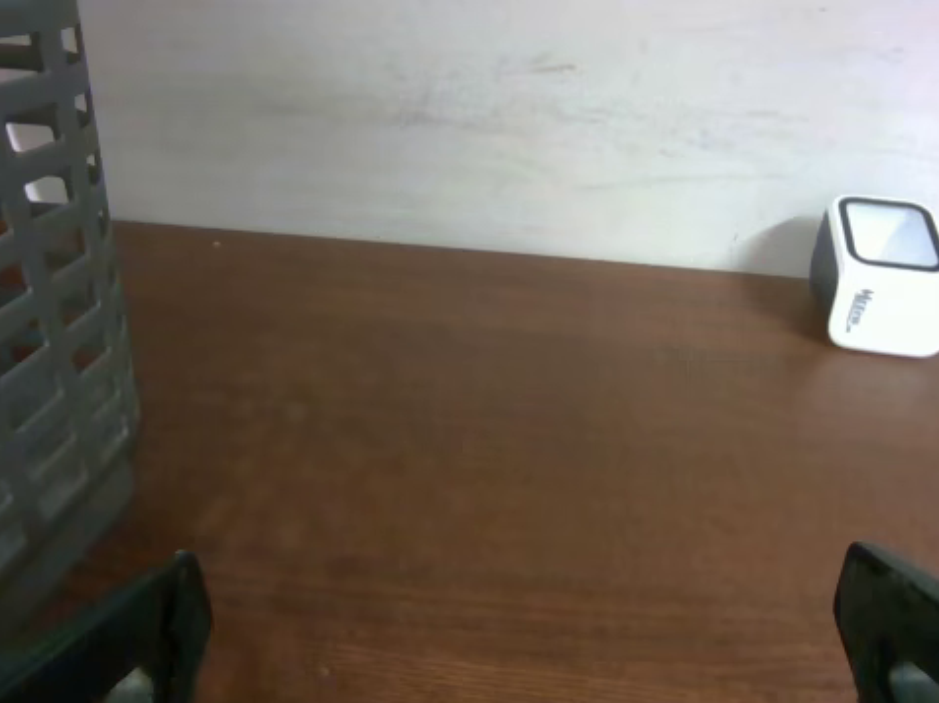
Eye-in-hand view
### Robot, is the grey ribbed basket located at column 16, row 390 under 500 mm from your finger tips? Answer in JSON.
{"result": true}

